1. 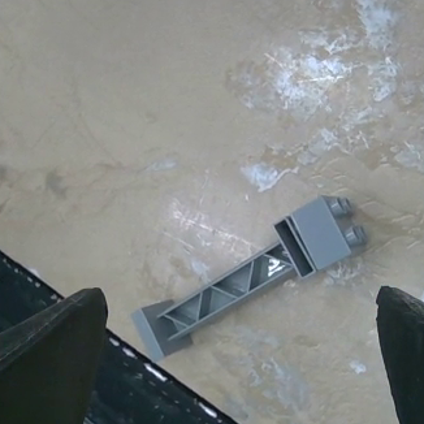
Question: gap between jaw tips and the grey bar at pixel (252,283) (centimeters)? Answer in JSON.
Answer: {"result_cm": 12.7}

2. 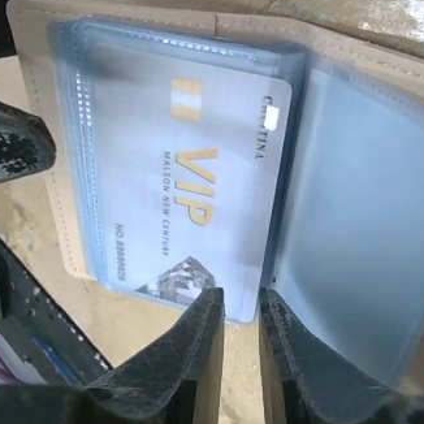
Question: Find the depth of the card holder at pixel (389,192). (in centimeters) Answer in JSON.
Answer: {"result_cm": 12.4}

